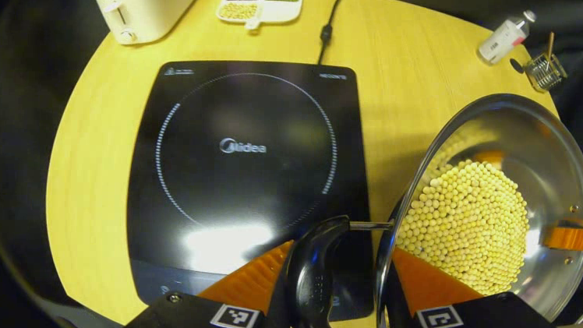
Work out whether the surface at <294, 12> or the surface at <496, 185> is the more distant one. Format: JSON
=> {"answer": "surface at <294, 12>"}
Please tell me the depth of the induction cooktop at <246, 159> as seen from the camera. [mm] Format: JSON
=> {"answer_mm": 259}
How far do you reckon the induction cooktop at <246, 159> is from the surface at <191, 155> in mm? Format: JSON
=> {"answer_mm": 63}
Which one's further back, the surface at <355, 217> or the surface at <277, 79>? Format: JSON
=> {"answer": "surface at <277, 79>"}
Tell me how far into the scene the surface at <191, 155> sits, measured from the camera. [mm] Format: JSON
=> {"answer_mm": 258}
What distance is there between the surface at <355, 217> and the surface at <213, 23> in mm? Format: JSON
=> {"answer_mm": 425}
Depth reading at the surface at <315, 115> in mm? Format: JSON
=> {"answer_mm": 278}
How far into the scene is the surface at <213, 23>, counting from the camera in mm? Format: JSON
=> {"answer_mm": 370}
